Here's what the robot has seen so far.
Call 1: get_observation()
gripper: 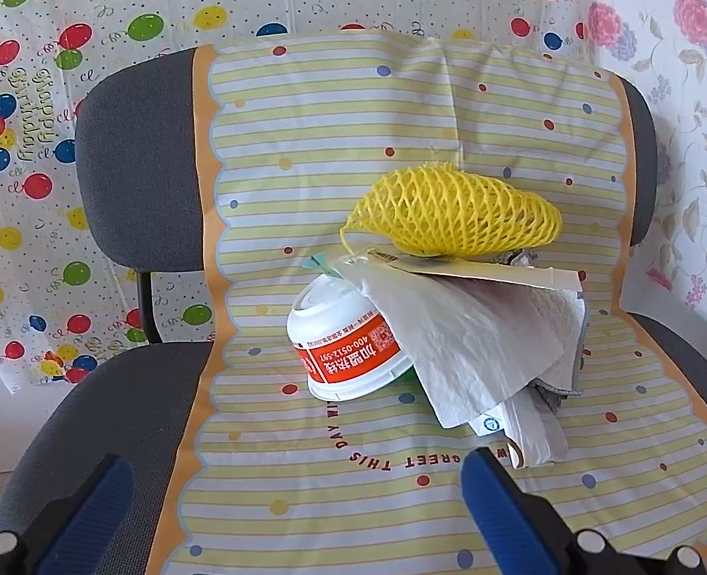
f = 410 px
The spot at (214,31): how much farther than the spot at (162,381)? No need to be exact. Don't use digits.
eight centimetres
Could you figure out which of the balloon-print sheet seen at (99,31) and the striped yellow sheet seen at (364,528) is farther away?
the balloon-print sheet
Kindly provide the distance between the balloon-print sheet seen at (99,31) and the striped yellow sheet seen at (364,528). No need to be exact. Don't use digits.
sixty-nine centimetres
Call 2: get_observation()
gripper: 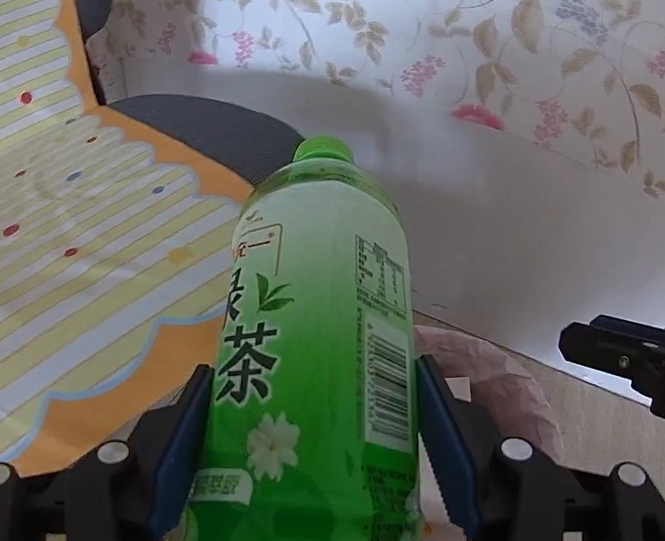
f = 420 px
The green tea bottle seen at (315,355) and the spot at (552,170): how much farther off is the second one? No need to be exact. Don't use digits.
forty-three centimetres
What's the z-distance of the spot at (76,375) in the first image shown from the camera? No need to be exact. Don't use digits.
sixty-six centimetres
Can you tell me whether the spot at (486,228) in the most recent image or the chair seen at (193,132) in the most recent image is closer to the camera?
the chair seen at (193,132) in the most recent image
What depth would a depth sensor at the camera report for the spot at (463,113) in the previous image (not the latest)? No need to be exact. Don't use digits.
forty-four centimetres
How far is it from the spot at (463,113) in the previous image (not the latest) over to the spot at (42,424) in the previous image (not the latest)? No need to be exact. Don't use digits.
one hundred centimetres
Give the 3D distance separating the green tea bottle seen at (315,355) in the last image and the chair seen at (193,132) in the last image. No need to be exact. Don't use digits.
thirty-one centimetres
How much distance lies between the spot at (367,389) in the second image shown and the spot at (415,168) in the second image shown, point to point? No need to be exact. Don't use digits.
fifty-nine centimetres
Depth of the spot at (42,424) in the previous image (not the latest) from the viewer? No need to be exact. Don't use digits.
sixty-eight centimetres
